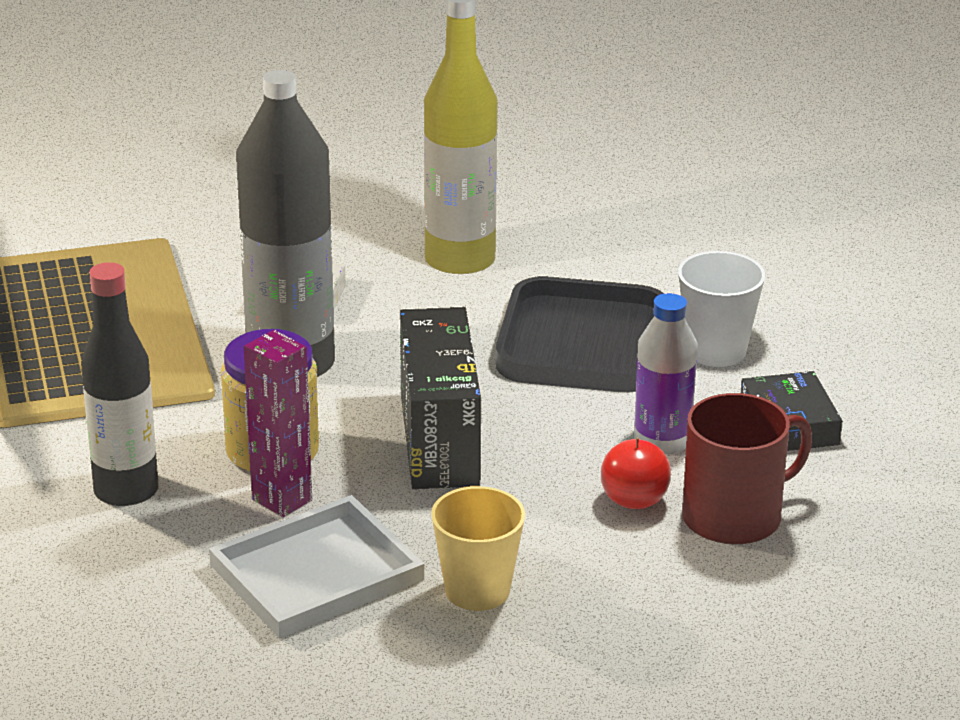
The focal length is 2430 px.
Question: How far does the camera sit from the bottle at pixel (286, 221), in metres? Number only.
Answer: 2.29

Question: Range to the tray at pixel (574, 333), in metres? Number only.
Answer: 2.46

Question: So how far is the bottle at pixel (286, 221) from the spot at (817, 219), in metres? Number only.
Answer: 0.67

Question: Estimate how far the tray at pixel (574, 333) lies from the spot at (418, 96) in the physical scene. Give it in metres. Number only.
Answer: 0.57

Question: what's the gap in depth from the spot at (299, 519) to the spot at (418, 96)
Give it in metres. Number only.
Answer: 0.75

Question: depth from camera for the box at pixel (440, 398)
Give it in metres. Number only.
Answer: 2.19

